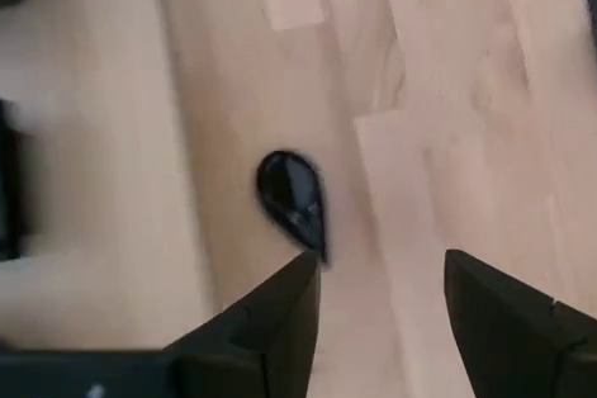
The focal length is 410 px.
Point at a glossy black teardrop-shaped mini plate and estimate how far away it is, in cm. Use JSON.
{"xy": [292, 197], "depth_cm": 31.2}
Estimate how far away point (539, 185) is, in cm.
31.5
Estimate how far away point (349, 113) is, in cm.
31.8
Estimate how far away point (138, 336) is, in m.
0.170
